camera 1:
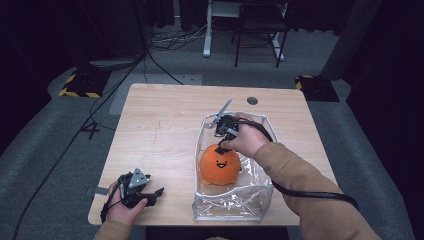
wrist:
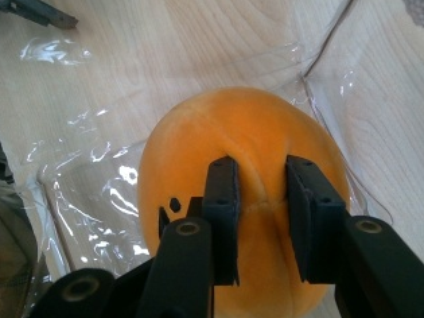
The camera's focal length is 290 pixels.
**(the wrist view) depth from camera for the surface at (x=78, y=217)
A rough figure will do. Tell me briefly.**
25 cm.

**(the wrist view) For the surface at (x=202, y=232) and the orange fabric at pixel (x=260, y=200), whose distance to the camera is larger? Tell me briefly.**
the orange fabric at pixel (x=260, y=200)

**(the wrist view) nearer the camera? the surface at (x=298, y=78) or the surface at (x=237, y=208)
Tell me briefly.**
The surface at (x=237, y=208), it seems.

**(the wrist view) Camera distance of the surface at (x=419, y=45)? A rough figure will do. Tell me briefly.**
21 cm.

